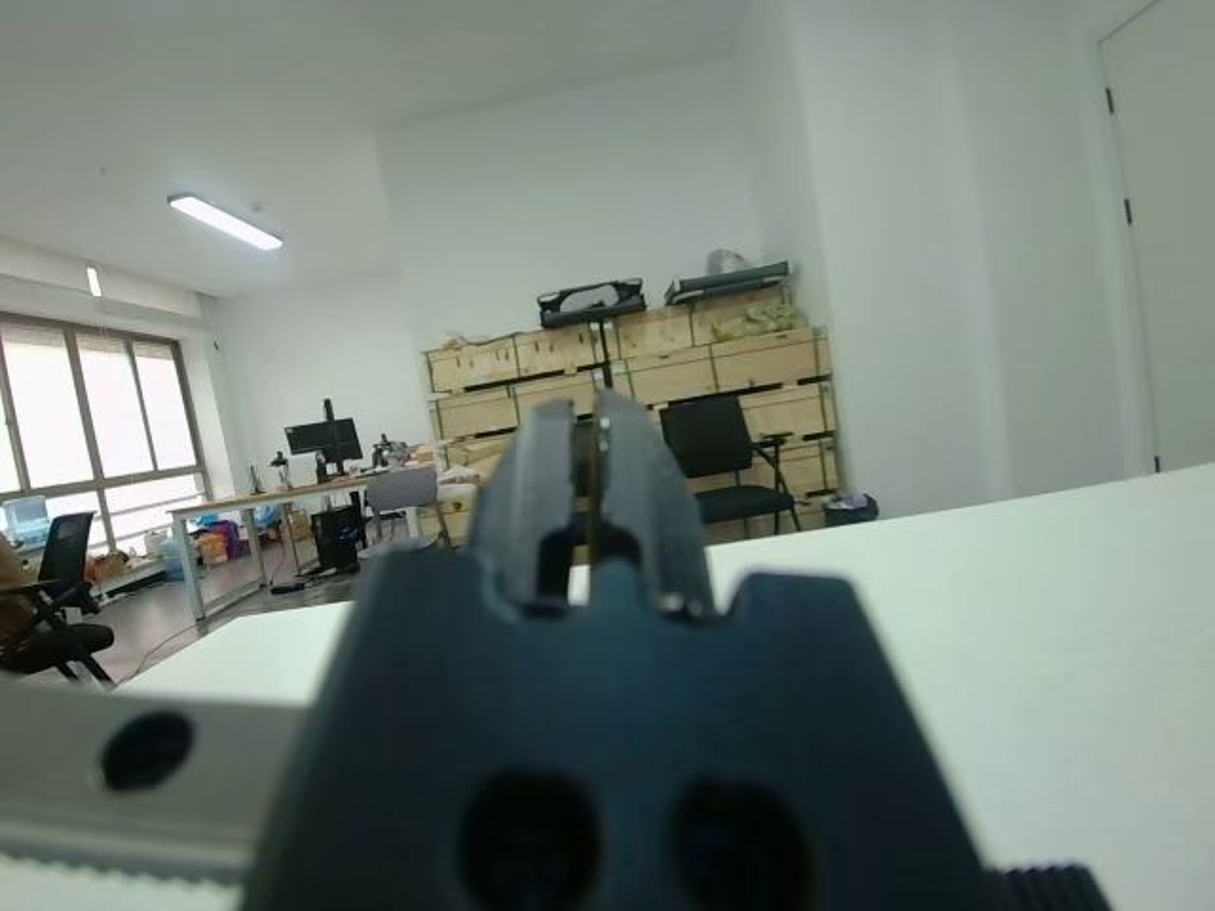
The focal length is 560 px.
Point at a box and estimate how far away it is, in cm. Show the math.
Position in the image: (680, 374)
Opposite edges: (630, 383), (713, 370)
Size in the image = √((713 − 630)² + (383 − 370)²) = 84 px
True size ≈ 51.4 cm
Distance from the camera = focal length × true size / size in the image = 560 × 51.4 / 84 = 342.7 cm
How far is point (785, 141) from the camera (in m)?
3.053
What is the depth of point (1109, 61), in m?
2.453
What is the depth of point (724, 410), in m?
3.198
